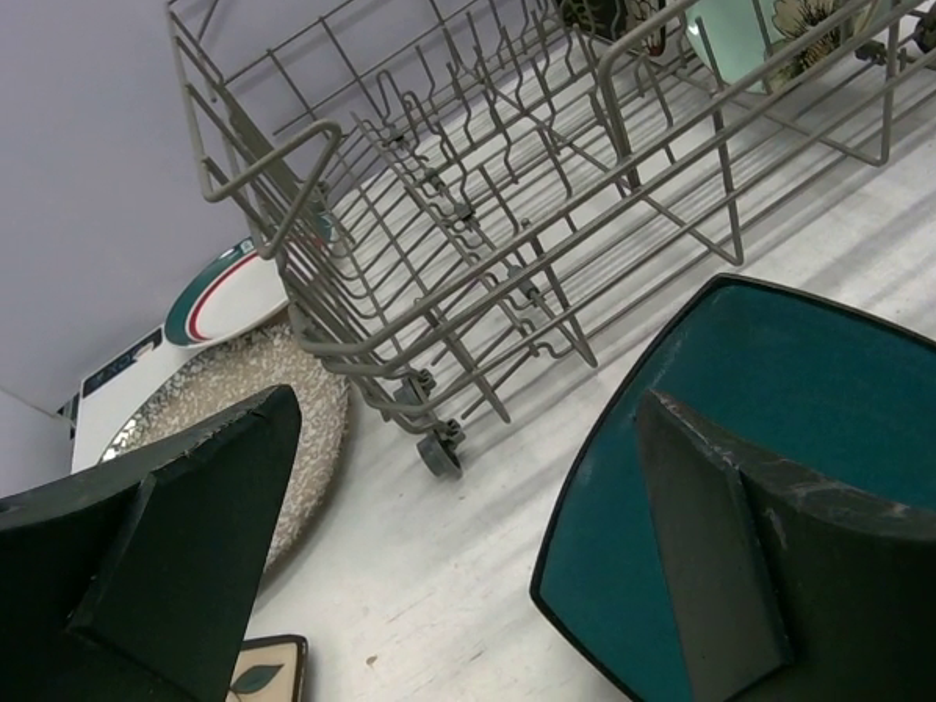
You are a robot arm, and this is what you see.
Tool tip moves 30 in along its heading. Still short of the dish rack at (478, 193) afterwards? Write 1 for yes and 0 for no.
0
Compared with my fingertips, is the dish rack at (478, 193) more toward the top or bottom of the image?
top
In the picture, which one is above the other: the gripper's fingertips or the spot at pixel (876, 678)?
the gripper's fingertips
